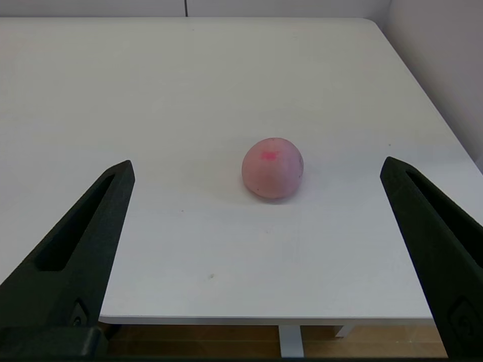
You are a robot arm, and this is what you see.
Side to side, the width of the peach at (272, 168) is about 0.057 metres.
